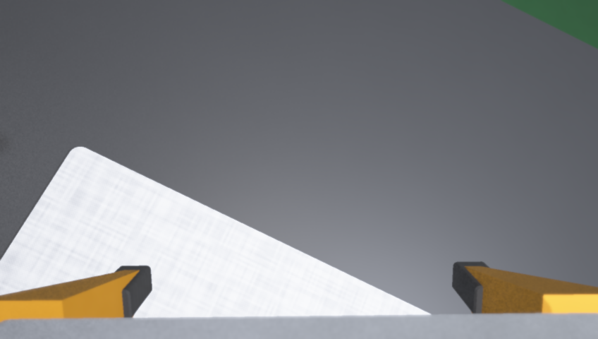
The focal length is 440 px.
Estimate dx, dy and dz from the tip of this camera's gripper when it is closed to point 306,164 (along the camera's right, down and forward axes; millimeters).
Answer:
(6, -38, 298)

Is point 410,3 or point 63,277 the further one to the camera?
point 410,3

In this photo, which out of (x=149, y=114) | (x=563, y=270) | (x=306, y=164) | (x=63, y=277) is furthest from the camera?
(x=563, y=270)

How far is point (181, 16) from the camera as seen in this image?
0.433 metres

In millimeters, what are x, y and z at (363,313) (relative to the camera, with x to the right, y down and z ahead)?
(61, 136, 419)

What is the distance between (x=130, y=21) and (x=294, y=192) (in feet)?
0.734

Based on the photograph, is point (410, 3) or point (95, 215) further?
point (410, 3)

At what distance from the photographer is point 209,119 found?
41.9 cm

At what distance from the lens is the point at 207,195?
1.327ft

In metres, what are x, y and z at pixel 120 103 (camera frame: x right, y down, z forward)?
(-0.161, -0.059, 0.400)

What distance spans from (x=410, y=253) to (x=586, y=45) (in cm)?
38.1

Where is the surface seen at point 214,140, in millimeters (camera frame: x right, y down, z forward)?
(-80, -27, 417)

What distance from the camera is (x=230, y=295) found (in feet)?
1.278

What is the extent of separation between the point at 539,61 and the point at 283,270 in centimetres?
40.9

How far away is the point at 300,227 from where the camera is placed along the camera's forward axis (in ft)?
1.385

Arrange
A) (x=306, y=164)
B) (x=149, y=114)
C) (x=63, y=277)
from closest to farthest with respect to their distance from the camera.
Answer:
(x=63, y=277)
(x=149, y=114)
(x=306, y=164)

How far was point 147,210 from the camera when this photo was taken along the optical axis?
38.5 centimetres

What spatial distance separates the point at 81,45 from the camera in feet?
1.317

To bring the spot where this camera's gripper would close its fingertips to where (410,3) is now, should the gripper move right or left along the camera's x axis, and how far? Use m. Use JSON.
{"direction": "right", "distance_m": 0.128}

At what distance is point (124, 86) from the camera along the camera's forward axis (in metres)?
0.404

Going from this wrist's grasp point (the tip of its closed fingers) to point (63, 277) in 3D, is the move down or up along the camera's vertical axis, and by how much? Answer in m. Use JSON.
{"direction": "down", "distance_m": 0.054}

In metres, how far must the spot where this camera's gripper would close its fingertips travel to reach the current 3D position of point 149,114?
0.311

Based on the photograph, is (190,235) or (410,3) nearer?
(190,235)

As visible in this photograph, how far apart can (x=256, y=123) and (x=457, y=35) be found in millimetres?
269

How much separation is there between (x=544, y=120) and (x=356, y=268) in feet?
0.988

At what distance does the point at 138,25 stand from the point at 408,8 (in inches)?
11.67

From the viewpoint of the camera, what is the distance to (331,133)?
451mm
